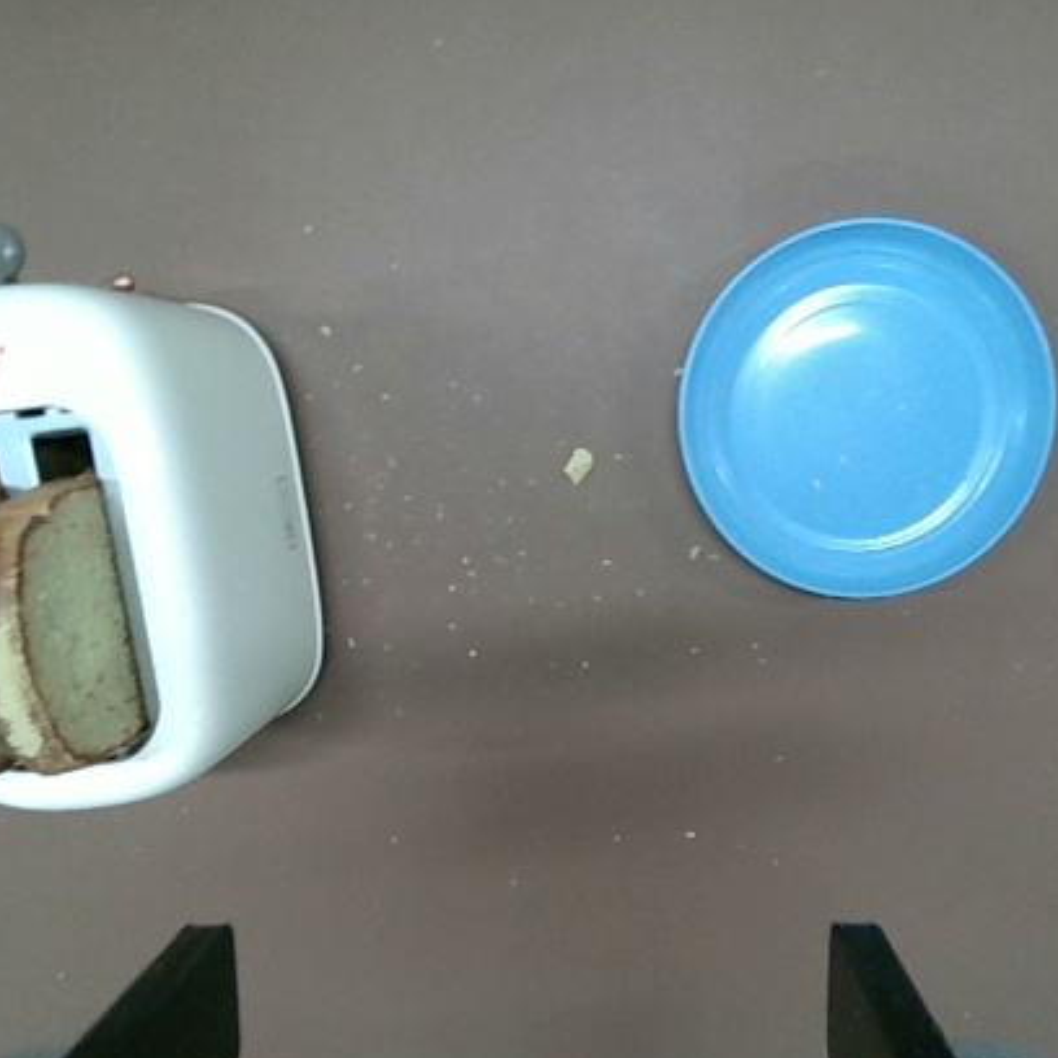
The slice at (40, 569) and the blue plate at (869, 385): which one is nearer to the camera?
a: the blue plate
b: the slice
b
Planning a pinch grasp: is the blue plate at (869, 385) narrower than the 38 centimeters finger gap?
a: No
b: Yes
b
